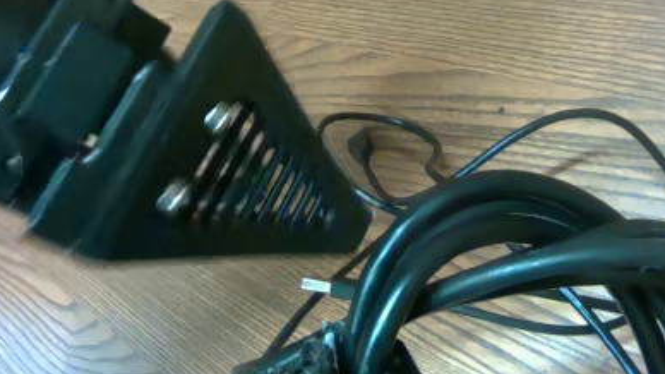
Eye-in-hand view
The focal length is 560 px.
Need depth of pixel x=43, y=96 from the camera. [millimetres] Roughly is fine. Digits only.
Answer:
126
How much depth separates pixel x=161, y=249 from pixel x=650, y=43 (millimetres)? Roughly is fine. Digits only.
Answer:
179
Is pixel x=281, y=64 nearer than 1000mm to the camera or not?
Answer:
yep
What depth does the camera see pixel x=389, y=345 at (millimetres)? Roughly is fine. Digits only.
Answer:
82
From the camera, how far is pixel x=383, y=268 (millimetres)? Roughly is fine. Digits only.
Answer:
89
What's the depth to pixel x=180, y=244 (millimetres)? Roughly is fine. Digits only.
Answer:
133
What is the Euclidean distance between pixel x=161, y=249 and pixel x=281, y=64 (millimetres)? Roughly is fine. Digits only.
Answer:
361
